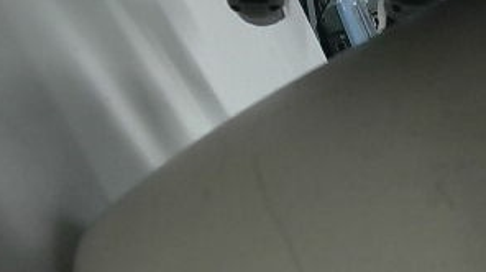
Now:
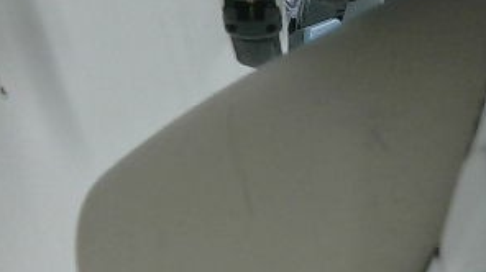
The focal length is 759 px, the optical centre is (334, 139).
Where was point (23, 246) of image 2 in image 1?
out of view
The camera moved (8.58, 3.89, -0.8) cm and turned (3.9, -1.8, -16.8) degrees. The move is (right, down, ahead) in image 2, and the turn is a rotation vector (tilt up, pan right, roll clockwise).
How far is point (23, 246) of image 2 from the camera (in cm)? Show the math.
Match in image 1: out of view, so can't triangulate
Estimated depth ≈ 28.5 cm
